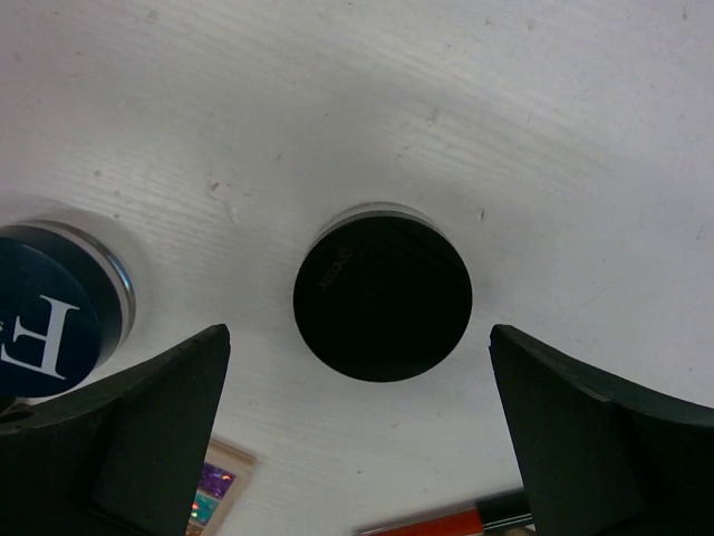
The distance of the blue round compact near 49,323 from the black round compact near 383,295 is about 12 centimeters.
The physical width of the black round compact near 383,295 comes out to 6 centimeters.
From where the picture was taken, the blue round compact near 49,323 is about 15 centimeters away.
